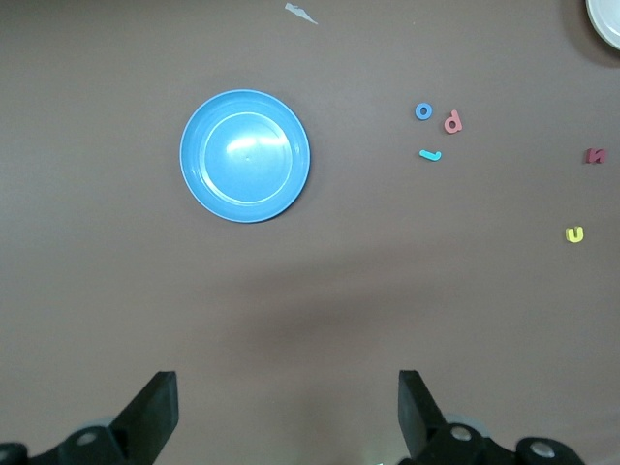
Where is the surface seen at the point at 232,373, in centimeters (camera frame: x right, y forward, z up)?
(-14.0, 64.7, -23.6)

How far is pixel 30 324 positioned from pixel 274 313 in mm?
419

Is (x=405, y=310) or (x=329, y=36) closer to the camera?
(x=329, y=36)

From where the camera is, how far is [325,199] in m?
0.601

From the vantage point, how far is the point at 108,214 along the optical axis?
1.991 feet

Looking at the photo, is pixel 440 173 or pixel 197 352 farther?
pixel 197 352

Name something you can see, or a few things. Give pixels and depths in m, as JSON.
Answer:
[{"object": "blue plate", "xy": [244, 155], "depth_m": 0.586}]

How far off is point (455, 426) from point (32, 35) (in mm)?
746

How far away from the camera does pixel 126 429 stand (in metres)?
0.113

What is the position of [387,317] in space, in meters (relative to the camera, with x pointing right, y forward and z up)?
(0.124, 0.630, -0.135)

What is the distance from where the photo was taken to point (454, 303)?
62.6 centimetres

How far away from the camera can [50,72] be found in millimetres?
574

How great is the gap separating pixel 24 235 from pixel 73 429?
35.4 cm

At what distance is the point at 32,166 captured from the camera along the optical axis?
0.596 metres

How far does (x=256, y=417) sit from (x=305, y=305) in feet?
0.735

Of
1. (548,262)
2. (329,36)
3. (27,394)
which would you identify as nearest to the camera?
(329,36)

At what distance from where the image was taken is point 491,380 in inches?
25.43

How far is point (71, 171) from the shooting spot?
1.957 ft
